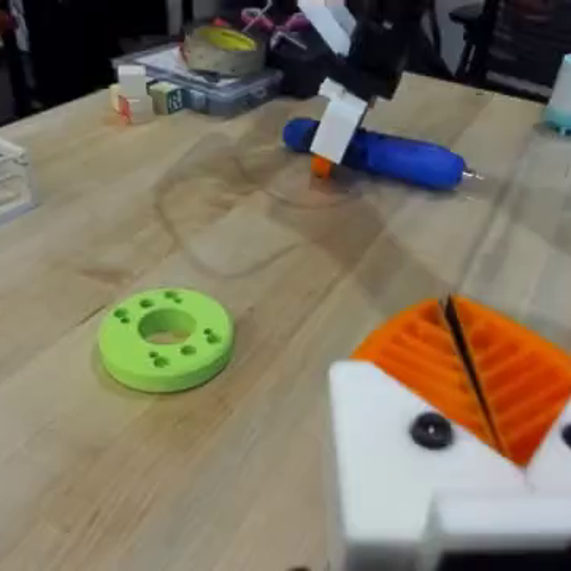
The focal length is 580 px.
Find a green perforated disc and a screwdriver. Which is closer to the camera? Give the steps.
Green perforated disc: pixel (168, 327), depth ~ 40.6 cm
Screwdriver: pixel (411, 160), depth ~ 60.3 cm
Compare the depths: 40.6 < 60.3
Closer: green perforated disc
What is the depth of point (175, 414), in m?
0.355
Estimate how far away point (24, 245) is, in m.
0.482
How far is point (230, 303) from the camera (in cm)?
44.4
